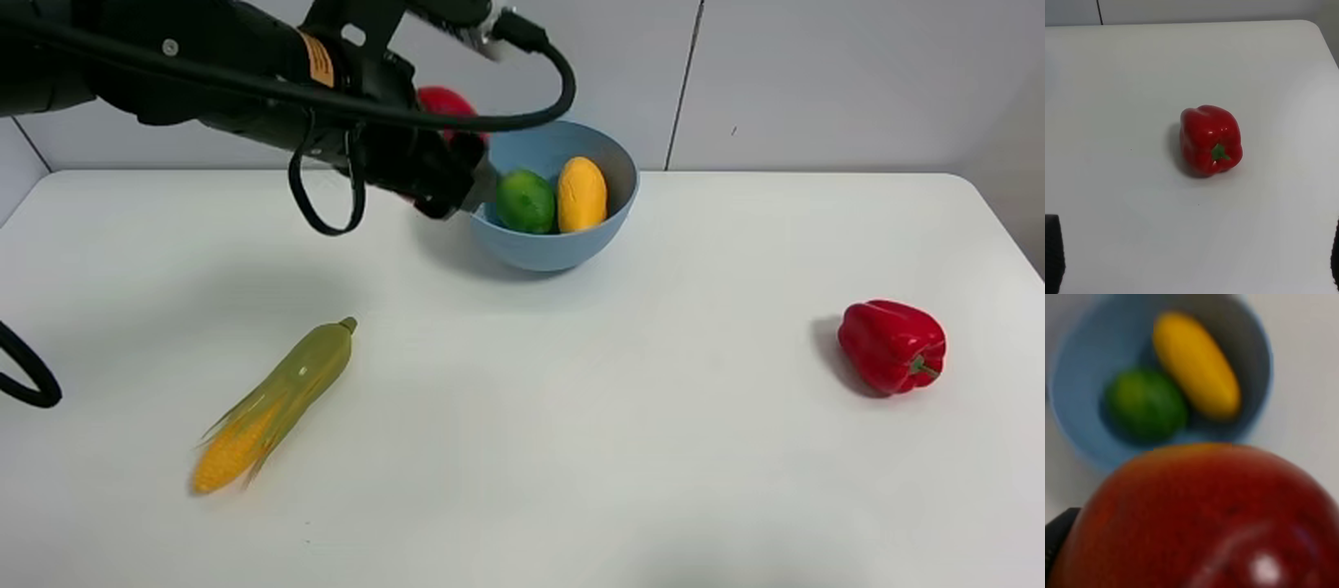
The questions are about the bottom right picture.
lens-to-lime at pixel [1145, 404] distance (cm): 34.6
lens-to-bowl at pixel [1077, 425] distance (cm): 35.3
viewer distance to pixel [1185, 331] (cm): 36.6
pixel [1271, 560] depth (from camera) (cm): 6.6
pixel [1051, 436] range from camera (cm): 39.1
estimated depth of pixel [1218, 347] (cm): 38.7
distance camera to pixel [1136, 358] (cm): 40.7
point-to-point distance the lime at pixel [1145, 404]–the bowl at pixel [1077, 425] (cm): 6.8
